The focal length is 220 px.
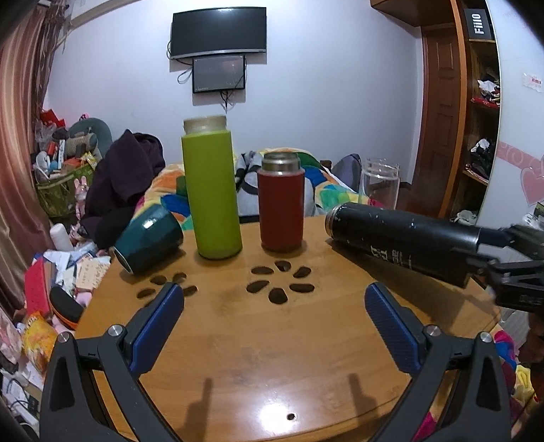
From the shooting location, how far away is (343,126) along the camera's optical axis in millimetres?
1772

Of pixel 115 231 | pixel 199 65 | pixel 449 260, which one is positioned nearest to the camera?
pixel 449 260

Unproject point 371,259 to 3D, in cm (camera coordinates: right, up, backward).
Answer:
(13.5, -5.2, -27.0)

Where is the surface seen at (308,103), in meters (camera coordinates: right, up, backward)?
(0.303, 0.985, -1.617)

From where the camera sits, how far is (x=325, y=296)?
21.6 centimetres

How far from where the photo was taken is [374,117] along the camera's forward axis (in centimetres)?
177.8

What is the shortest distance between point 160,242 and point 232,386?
0.20m

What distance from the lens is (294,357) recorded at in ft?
0.50

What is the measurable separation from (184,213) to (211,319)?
52.7 cm

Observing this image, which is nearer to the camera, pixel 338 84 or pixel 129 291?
pixel 129 291

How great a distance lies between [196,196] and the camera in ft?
0.81

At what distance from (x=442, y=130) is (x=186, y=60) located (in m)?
2.42

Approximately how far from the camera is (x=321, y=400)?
0.11 meters

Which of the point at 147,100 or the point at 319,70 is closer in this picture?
the point at 147,100

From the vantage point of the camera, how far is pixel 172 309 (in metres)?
0.09

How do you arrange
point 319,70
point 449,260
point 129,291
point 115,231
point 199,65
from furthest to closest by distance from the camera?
point 319,70
point 199,65
point 115,231
point 129,291
point 449,260

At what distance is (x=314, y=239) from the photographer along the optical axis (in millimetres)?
324

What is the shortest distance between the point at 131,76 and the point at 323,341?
1.98 m

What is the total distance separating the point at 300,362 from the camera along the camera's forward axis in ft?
0.48

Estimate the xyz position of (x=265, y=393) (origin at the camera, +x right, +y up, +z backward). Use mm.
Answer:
(-6, -126, -123)

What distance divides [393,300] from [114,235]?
76.5 centimetres

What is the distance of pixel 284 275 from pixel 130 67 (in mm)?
1922

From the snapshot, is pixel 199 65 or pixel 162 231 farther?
pixel 199 65
